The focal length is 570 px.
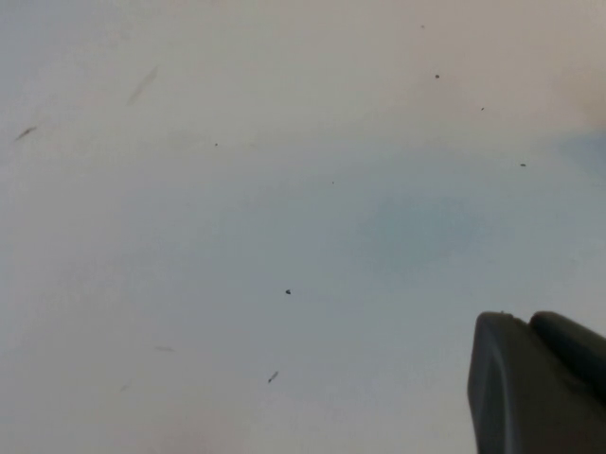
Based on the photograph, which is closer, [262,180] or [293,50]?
[262,180]

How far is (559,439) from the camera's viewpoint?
70 mm

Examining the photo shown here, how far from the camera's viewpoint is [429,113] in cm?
39.2

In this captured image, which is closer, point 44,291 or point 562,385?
point 562,385

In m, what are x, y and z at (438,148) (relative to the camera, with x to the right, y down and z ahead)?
(0.088, -0.058, 0.364)

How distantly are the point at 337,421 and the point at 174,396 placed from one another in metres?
0.07

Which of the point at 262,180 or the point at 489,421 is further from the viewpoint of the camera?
the point at 262,180

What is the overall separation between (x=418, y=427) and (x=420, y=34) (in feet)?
1.14

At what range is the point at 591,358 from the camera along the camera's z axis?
9.1 centimetres

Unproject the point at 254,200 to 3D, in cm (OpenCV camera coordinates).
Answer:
(-2.7, -2.4, 34.0)

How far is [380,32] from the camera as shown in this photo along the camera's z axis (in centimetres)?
48.2

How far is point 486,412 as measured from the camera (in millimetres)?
103

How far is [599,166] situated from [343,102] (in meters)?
0.17

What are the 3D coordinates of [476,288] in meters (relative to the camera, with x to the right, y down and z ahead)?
(0.086, 0.023, 0.280)

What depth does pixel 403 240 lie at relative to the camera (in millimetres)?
307

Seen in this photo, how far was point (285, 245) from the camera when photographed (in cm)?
31.1

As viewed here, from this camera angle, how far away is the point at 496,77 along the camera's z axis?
1.372 ft

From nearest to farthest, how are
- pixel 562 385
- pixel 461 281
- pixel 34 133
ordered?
pixel 562 385 → pixel 461 281 → pixel 34 133

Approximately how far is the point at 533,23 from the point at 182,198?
329mm

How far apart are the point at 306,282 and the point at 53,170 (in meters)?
0.20

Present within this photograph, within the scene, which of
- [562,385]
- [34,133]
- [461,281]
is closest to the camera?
[562,385]

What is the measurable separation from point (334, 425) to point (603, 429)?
17.3 centimetres

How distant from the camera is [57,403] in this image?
0.832 feet
